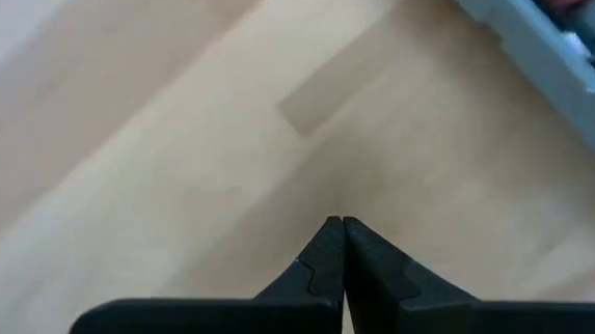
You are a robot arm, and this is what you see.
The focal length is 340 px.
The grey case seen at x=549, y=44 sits 87 mm from the camera.
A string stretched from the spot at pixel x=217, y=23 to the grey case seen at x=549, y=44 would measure 98 mm.
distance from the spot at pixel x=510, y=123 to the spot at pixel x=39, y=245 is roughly 167 mm
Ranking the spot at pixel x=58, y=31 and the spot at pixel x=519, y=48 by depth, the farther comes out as the spot at pixel x=58, y=31.
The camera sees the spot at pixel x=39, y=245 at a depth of 119 mm.
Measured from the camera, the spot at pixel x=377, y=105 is 111 mm away.
